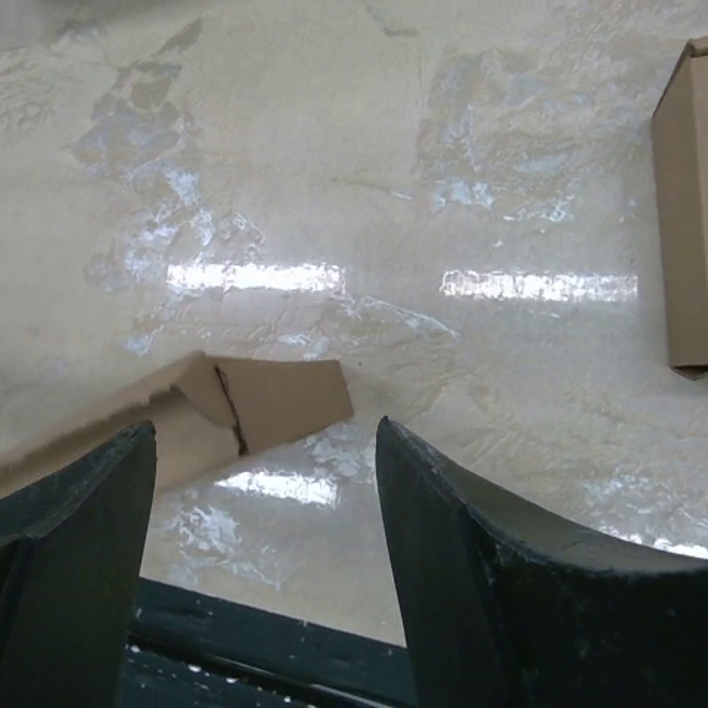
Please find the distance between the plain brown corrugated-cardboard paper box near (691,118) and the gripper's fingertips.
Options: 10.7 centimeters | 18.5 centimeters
18.5 centimeters
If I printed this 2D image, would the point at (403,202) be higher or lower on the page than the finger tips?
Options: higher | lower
higher
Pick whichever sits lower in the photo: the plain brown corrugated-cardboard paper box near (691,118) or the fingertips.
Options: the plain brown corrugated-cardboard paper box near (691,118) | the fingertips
the fingertips
